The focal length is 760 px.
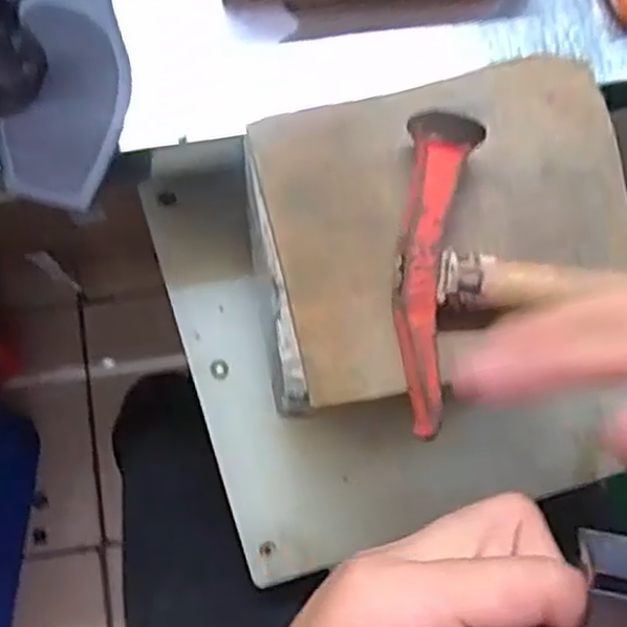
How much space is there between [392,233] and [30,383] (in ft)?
2.974

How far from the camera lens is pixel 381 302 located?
36.9 cm

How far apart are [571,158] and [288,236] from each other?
0.479ft

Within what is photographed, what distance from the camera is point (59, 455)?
1137 mm

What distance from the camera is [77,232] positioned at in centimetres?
115.3

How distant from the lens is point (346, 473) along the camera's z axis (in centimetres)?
50.0

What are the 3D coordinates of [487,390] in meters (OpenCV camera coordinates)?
(0.050, 0.023, 0.225)

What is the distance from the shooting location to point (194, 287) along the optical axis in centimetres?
51.9

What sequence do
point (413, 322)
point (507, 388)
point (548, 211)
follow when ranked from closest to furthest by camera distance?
point (507, 388), point (413, 322), point (548, 211)

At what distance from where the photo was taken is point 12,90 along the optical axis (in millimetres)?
402

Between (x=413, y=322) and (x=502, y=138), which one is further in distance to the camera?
(x=502, y=138)

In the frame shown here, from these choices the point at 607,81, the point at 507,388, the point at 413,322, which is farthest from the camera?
the point at 607,81

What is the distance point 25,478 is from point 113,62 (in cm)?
82.9

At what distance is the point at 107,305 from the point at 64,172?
0.813 metres

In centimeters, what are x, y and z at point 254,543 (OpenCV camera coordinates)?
(-4.0, 15.2, 49.1)

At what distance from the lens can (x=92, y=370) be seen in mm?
1168

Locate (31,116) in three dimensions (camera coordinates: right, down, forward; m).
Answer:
(-0.154, -0.106, 0.408)

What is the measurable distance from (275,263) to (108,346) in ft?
2.890

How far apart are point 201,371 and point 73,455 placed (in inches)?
28.43

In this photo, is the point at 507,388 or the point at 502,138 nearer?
the point at 507,388

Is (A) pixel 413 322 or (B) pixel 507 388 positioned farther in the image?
(A) pixel 413 322

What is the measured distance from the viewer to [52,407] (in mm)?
1146

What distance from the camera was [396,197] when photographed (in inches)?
15.02
